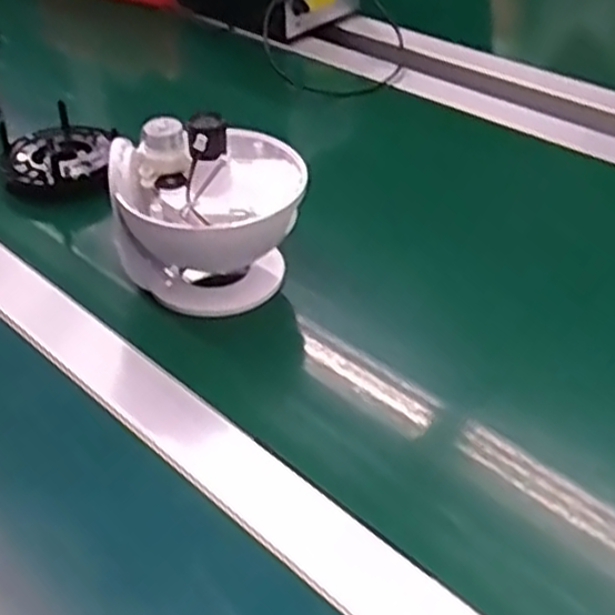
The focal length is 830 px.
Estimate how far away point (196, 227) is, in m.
0.478
